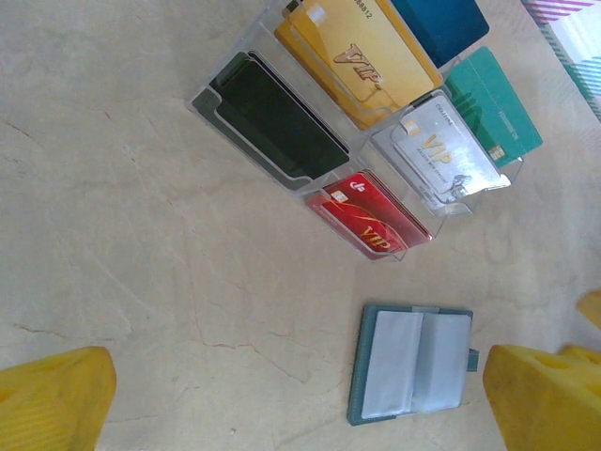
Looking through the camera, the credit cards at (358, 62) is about 8.4 inches away.
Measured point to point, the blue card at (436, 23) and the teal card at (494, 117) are 3.1 inches apart.
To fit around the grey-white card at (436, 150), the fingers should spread 2.1 inches.
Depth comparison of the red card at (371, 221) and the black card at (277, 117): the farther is the red card.
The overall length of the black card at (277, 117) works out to 3.6 inches.
